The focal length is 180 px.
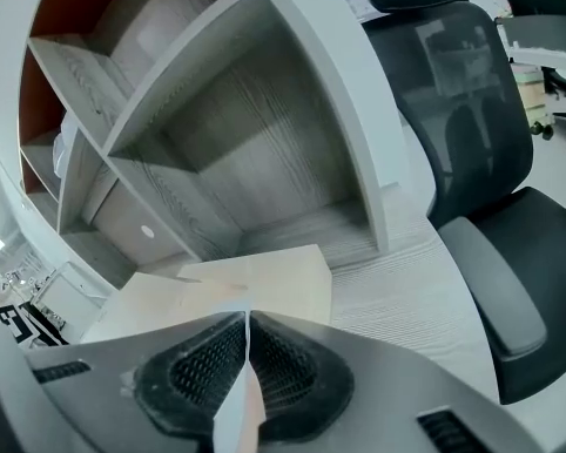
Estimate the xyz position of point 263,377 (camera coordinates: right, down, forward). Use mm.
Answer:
(-7, 88, 85)

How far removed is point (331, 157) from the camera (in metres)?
0.270

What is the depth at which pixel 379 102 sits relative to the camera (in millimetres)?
211

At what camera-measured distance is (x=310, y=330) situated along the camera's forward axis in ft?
0.276

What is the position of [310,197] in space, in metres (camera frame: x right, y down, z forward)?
(0.050, -0.051, 0.322)

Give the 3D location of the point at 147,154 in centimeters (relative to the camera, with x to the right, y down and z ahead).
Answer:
(-20.3, -11.4, 21.1)

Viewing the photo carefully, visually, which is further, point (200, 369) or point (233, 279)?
point (233, 279)

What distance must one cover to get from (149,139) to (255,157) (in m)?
0.181

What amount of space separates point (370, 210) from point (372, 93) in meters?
0.167

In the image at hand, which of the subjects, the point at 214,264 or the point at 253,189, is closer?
the point at 214,264

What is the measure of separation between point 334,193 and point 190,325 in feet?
0.955

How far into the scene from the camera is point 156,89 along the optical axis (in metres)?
0.118

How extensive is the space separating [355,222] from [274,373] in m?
0.229

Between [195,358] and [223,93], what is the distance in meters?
0.306

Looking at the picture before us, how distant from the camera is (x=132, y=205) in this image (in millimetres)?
382

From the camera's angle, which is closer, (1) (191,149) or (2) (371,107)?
(2) (371,107)

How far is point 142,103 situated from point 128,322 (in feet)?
1.404

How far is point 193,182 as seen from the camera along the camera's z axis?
293 mm

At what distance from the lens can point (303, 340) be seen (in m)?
0.074

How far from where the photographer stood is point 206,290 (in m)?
0.278

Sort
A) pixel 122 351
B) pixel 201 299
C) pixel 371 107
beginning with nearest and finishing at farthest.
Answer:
1. pixel 122 351
2. pixel 371 107
3. pixel 201 299

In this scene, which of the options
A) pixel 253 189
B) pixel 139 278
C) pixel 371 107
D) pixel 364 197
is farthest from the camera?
pixel 139 278

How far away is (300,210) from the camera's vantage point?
13.46 inches
